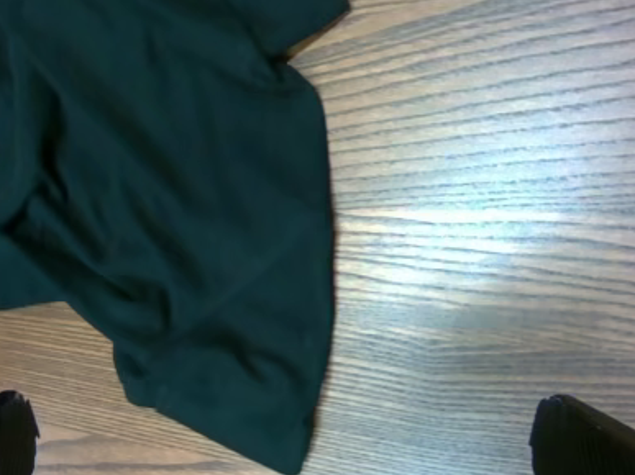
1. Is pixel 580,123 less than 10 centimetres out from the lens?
No
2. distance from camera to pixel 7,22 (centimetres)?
Approx. 38.3 centimetres
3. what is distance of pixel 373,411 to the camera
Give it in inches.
Approx. 12.4 inches
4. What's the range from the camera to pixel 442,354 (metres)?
Approx. 0.302 metres
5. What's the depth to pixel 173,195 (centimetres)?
Approx. 34.5 centimetres
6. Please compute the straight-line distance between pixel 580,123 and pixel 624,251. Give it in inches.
Approx. 2.7 inches
